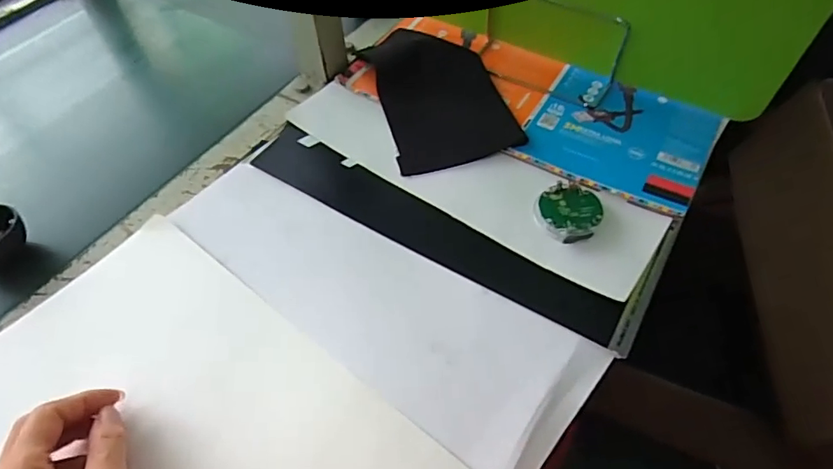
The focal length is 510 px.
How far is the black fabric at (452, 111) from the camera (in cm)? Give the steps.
Endpoints: (406, 29), (458, 166)
Physical size: about 15.3 cm
Size in the image = sqrt((458 - 406)^2 + (166 - 29)^2) = 147 px
Depth = focal length * physical size / size in the image = 510 * 15.3 / 147 = 53.1 cm
